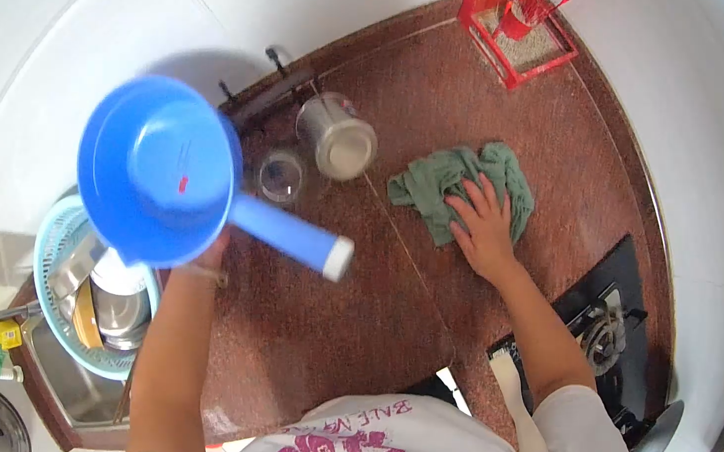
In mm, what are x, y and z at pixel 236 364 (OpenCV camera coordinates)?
(-217, 252, 473)

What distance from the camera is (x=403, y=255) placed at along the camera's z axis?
1.552ft

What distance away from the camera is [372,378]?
472mm

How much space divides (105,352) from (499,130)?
0.795 m

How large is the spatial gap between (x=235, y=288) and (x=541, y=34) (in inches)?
30.18

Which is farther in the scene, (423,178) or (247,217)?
(423,178)

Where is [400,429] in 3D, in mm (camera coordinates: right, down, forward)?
(41, 192, 240)

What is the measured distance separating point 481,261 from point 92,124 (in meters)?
0.510

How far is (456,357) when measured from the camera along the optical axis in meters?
0.473

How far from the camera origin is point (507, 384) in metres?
0.274

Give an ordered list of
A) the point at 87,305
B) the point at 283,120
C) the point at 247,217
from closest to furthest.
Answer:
the point at 247,217 → the point at 87,305 → the point at 283,120

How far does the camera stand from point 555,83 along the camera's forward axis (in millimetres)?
468

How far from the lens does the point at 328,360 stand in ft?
1.550

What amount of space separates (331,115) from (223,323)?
0.386 m

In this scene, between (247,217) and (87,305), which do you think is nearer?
(247,217)

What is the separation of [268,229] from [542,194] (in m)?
0.465

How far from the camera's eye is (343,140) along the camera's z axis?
0.331 m

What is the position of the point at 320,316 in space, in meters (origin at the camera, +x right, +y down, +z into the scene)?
(-0.065, 0.146, 0.473)

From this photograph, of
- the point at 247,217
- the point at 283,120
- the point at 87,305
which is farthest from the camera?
the point at 283,120

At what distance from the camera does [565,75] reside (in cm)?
46.9

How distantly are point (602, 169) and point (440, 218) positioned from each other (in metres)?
0.382

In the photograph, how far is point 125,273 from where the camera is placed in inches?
13.89

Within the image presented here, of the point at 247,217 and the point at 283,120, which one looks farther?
the point at 283,120
